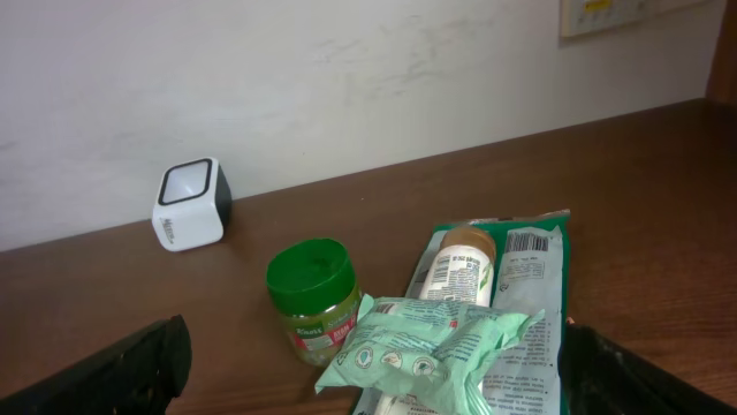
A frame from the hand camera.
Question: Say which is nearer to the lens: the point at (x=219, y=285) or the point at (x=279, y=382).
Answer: point at (x=279, y=382)

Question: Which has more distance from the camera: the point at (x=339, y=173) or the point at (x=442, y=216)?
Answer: point at (x=339, y=173)

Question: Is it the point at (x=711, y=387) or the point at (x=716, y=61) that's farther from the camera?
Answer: point at (x=716, y=61)

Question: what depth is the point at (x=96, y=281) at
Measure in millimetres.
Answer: 499

